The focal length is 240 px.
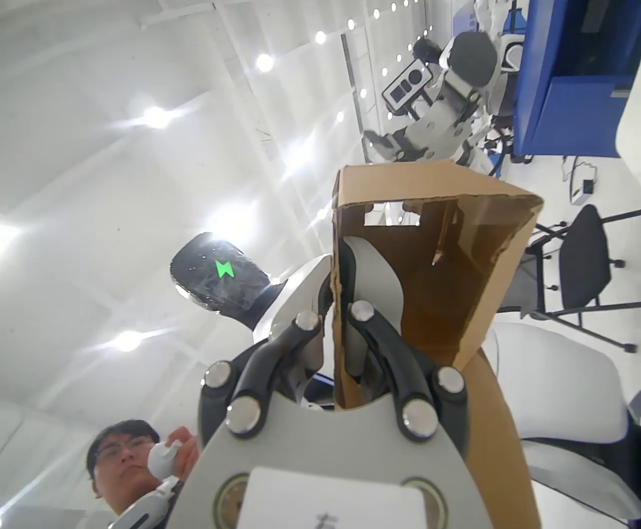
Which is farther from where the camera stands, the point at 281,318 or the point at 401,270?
the point at 401,270

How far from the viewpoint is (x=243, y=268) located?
565 millimetres

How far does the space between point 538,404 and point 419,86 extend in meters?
0.476

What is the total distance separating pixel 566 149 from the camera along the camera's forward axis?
2.820ft

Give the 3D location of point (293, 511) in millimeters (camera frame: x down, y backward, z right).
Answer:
(49, -42, -7)

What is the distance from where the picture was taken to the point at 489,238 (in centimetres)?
12.0

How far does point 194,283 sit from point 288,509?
56.5 centimetres

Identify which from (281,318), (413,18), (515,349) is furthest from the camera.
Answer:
(413,18)

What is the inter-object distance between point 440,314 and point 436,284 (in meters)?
0.021

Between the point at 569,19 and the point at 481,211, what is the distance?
113.3 centimetres

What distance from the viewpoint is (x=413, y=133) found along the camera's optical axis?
0.281 meters

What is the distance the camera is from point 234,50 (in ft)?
11.272

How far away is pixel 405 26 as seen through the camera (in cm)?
533.2

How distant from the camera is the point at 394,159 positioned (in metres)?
0.281

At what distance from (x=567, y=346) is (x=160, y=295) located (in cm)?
420.0

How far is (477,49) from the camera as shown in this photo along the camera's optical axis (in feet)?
0.694

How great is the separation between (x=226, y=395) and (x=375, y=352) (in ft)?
0.151

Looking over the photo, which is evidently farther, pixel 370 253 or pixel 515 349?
pixel 515 349

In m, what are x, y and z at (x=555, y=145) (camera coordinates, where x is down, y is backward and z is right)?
(-0.412, -0.874, 0.858)

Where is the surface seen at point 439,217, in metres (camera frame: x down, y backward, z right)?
(-0.025, -0.165, 0.076)

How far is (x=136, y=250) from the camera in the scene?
3146 mm

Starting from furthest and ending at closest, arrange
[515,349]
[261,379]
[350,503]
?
[515,349] → [261,379] → [350,503]

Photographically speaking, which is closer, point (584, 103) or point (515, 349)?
point (515, 349)
